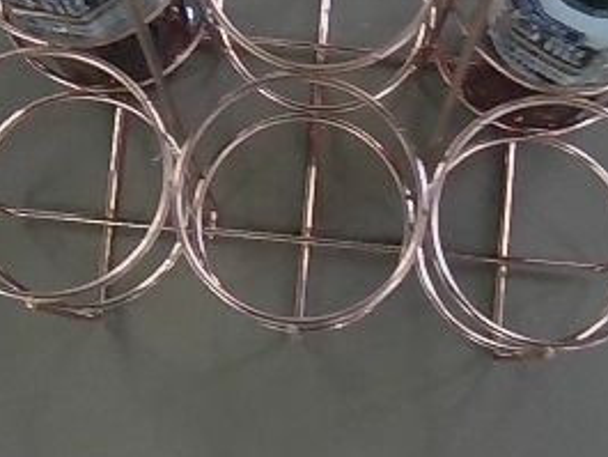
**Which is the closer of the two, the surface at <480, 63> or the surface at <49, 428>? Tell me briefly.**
The surface at <480, 63> is nearer.

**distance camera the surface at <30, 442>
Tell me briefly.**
I'd say 46.2 cm.

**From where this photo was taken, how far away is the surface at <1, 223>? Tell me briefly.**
Estimated at 47.7 cm.

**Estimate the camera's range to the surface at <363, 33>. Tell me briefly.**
Depth: 49.1 cm.

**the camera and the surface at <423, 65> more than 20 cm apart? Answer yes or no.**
Yes

